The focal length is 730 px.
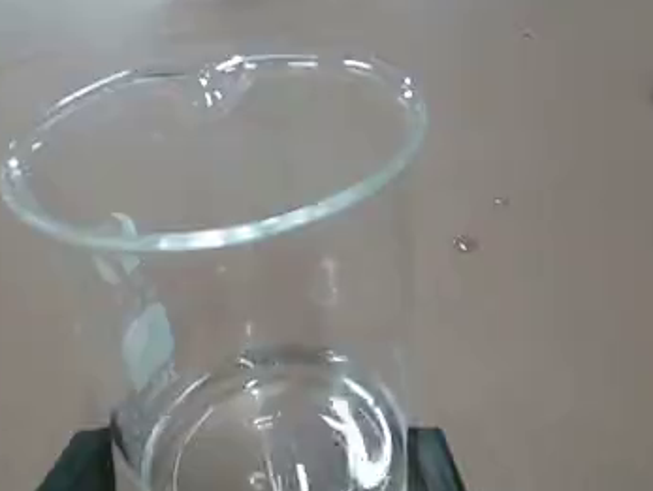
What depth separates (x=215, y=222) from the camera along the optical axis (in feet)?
0.607

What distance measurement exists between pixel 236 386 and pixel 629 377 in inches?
4.18

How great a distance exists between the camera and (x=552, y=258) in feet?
0.813

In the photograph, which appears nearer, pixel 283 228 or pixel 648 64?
pixel 283 228

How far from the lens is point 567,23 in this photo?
43.2 centimetres

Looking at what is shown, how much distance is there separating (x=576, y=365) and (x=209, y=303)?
10.5cm

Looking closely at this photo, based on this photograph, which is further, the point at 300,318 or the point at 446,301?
the point at 446,301

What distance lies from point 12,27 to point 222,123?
1.518 feet

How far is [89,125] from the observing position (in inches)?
6.33

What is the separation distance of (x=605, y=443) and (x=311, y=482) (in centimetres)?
7.4

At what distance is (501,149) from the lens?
31.4 cm

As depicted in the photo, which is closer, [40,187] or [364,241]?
[40,187]

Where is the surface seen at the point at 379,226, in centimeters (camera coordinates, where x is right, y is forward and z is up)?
(1.8, 26.0, 0.7)

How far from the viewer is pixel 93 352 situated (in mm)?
232

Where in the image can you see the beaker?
(236, 301)

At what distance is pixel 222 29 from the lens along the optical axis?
492mm

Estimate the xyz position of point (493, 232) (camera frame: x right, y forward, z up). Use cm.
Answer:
(6.0, 26.4, 0.5)

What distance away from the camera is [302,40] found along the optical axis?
45.7 cm
